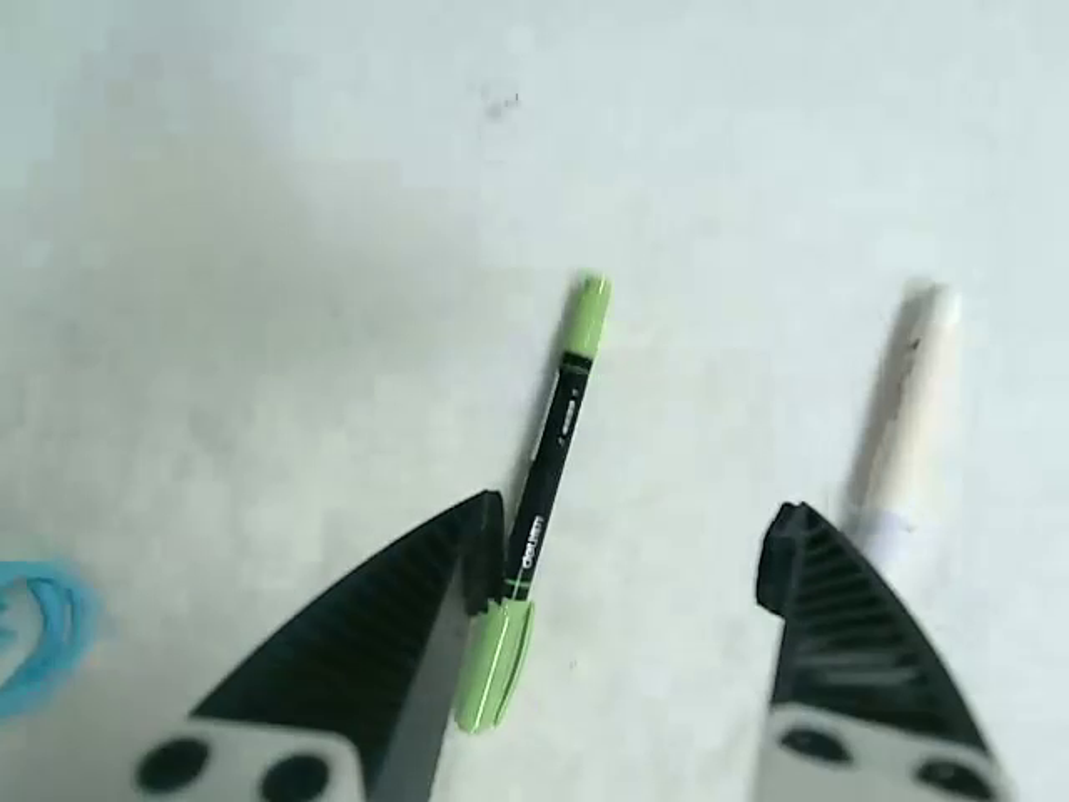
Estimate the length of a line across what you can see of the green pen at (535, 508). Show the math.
Physical size ≈ 14.5 cm
Edge pixels: (475, 731), (599, 278)
Apparent size = √((599 - 475)² + (731 - 278)²) = 470 px
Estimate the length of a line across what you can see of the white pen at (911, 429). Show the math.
Physical size ≈ 1.7 cm
Edge pixels: (879, 424), (935, 433)
Apparent size = √((935 - 879)² + (433 - 424)²) = 57 px
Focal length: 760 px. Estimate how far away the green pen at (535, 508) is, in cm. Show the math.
Distance = focal length · physical size / apparent size = 760 · 14.5 / 470 = 23.4 cm
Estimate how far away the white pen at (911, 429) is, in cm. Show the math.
Distance = focal length · physical size / apparent size = 760 · 1.7 / 57 = 22.7 cm
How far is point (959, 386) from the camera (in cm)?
23.8
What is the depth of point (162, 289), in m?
0.242
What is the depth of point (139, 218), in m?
0.243
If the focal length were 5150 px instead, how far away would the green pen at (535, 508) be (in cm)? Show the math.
Distance = focal length · physical size / apparent size = 5150 · 14.5 / 470 = 158.9 cm
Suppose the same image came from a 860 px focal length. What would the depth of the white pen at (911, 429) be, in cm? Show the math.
Distance = focal length · physical size / apparent size = 860 · 1.7 / 57 = 25.6 cm
